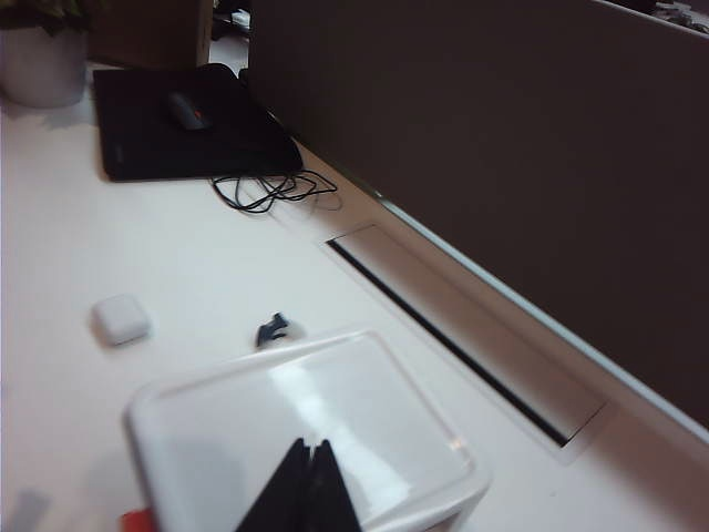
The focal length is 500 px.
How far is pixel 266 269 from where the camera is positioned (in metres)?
0.618

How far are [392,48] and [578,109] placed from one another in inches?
10.20

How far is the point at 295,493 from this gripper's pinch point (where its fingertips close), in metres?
0.015

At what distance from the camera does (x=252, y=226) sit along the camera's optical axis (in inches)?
26.82

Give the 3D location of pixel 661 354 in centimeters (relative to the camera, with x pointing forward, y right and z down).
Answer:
(51.2, 30.5, 9.1)

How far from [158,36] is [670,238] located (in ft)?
3.002

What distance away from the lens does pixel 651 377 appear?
532mm

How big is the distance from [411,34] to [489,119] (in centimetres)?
14.6

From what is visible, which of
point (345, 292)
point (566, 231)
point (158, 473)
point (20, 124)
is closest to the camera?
point (158, 473)

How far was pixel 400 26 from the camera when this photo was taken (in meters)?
0.616

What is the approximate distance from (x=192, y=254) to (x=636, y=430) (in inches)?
21.03

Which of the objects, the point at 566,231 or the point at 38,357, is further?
the point at 566,231

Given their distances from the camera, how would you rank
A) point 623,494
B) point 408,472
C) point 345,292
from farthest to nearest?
point 345,292, point 623,494, point 408,472

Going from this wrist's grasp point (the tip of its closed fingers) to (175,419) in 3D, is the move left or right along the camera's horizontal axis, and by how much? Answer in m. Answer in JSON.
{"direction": "left", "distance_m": 0.091}

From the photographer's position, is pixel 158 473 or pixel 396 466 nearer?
pixel 158 473

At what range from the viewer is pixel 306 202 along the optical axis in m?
0.751

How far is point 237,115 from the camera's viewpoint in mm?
870

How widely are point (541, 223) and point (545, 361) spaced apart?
0.524ft

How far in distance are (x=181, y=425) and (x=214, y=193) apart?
1.657ft

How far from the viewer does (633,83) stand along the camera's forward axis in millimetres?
442

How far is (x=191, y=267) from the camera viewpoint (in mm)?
597

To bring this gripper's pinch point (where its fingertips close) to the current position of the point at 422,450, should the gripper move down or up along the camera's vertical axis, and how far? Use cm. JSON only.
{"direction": "down", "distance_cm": 6.8}

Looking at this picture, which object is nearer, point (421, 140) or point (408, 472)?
point (408, 472)

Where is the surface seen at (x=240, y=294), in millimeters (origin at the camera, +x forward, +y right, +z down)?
(578, -138, 34)

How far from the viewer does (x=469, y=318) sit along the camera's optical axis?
24.25 inches

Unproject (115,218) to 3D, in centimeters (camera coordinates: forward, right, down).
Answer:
(64.1, -31.1, -5.8)

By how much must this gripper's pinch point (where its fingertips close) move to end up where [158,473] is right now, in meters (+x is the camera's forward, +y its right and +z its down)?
(0.153, -0.090, 0.066)
